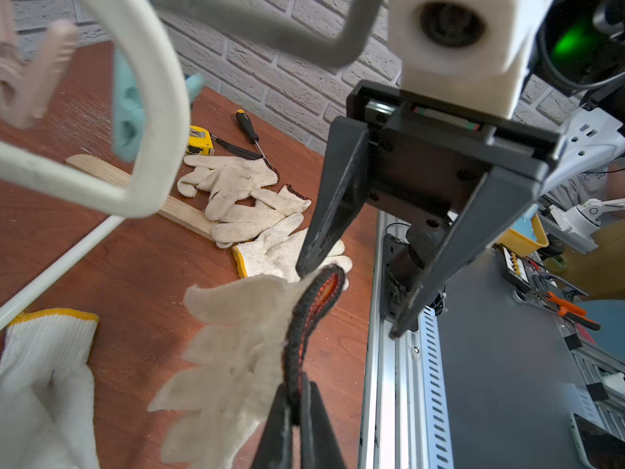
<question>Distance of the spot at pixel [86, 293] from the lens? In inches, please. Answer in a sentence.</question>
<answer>In this image, the depth of the spot at pixel [86, 293] is roughly 10.8 inches.</answer>
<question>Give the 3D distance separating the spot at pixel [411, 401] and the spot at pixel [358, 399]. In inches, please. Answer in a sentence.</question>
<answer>The vector from the spot at pixel [411, 401] to the spot at pixel [358, 399] has a length of 3.5 inches.</answer>
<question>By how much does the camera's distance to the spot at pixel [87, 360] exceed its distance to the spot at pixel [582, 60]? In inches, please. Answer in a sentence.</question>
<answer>Behind the spot at pixel [582, 60], at a greater camera distance, sits the spot at pixel [87, 360], by 2.2 inches.</answer>
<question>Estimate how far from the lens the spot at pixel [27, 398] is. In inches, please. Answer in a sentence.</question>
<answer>Measured from the camera, the spot at pixel [27, 398] is 7.7 inches away.</answer>
